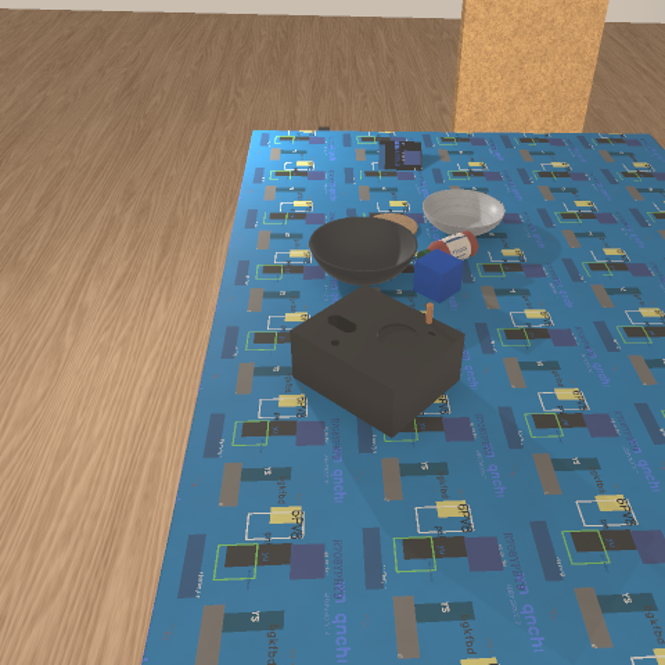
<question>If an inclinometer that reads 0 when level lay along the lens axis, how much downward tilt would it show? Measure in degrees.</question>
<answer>~37°</answer>
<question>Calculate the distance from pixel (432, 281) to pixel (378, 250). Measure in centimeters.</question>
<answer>~15 cm</answer>
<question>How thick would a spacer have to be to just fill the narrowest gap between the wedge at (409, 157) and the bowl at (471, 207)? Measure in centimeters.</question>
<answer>~17 cm</answer>
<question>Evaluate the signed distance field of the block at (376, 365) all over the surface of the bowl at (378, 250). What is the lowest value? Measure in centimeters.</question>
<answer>~7 cm</answer>
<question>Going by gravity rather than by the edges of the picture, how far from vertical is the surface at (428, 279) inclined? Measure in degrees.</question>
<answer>~0°</answer>
